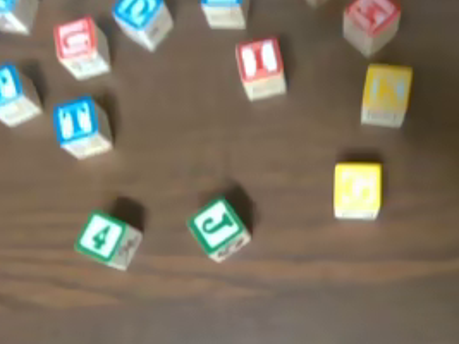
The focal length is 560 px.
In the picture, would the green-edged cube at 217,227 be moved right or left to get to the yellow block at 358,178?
right
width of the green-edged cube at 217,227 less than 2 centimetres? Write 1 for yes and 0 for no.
0
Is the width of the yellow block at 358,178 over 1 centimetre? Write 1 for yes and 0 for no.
1
